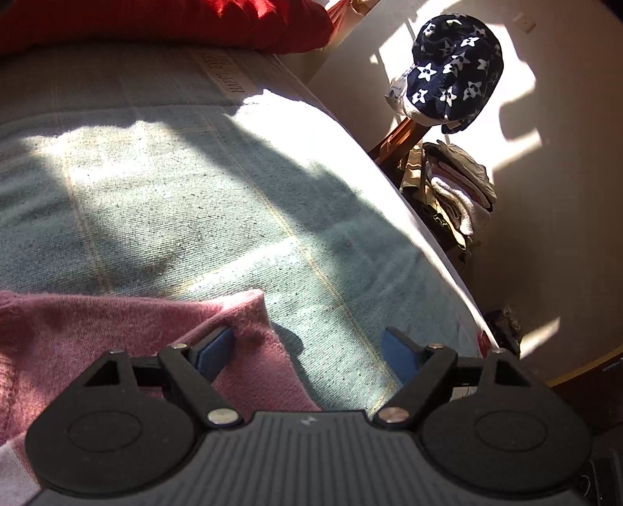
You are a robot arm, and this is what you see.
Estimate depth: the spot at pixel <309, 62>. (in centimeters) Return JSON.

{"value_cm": 143.0}

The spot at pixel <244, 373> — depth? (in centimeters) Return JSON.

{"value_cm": 15.0}

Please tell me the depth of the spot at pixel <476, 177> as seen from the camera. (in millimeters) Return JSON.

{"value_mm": 836}

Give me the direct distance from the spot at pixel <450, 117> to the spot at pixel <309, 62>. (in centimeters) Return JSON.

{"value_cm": 118.7}

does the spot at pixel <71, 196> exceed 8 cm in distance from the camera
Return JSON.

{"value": true}

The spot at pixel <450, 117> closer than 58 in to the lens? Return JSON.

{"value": true}

